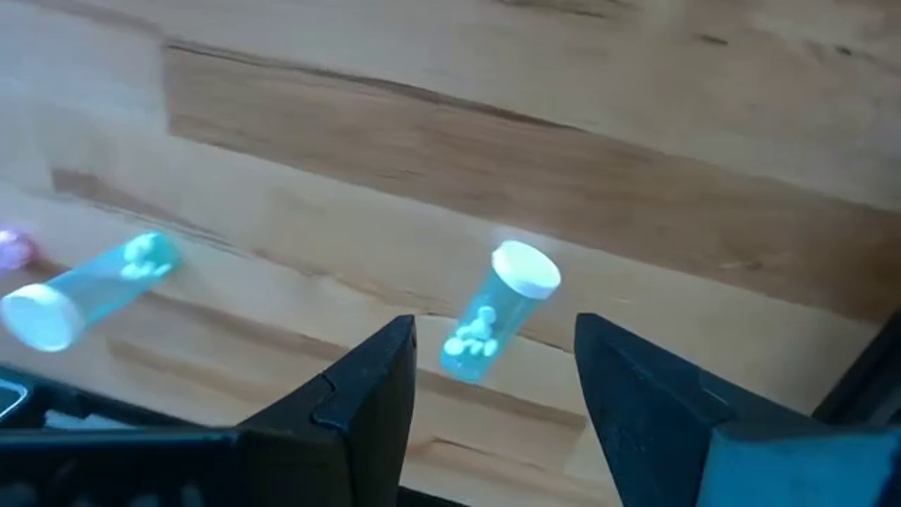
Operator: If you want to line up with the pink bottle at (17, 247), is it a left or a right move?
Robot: left
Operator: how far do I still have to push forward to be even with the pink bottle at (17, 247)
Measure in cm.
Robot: 12 centimeters
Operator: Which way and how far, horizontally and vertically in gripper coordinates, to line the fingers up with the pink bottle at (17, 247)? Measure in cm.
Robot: left by 24 centimeters and down by 2 centimeters
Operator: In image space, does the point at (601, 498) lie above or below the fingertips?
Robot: below
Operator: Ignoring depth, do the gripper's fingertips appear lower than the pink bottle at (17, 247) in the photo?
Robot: yes
